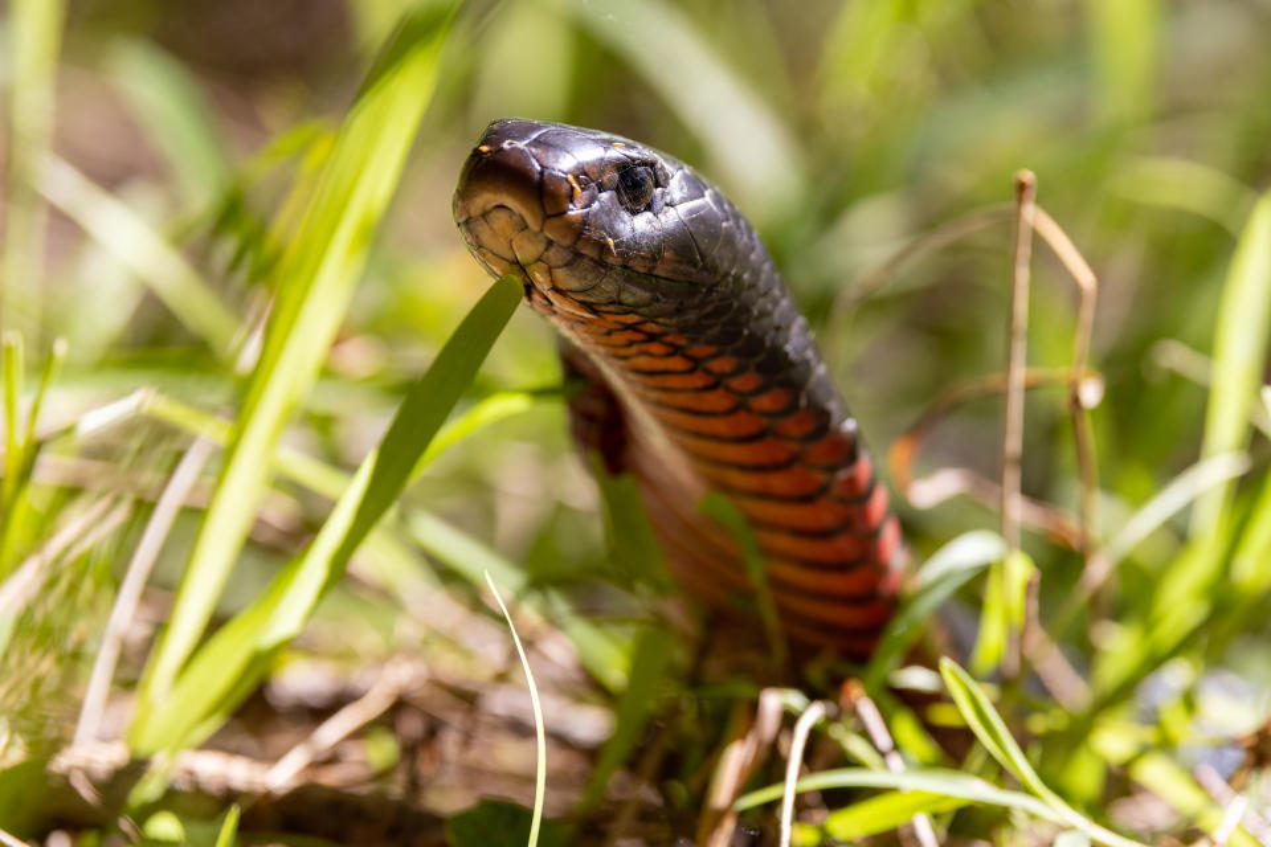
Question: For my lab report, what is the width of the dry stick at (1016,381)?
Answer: 2 mm

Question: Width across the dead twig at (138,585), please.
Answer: 3 mm

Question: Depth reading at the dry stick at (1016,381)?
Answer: 220 mm

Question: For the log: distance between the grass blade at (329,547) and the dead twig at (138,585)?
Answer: 45 mm

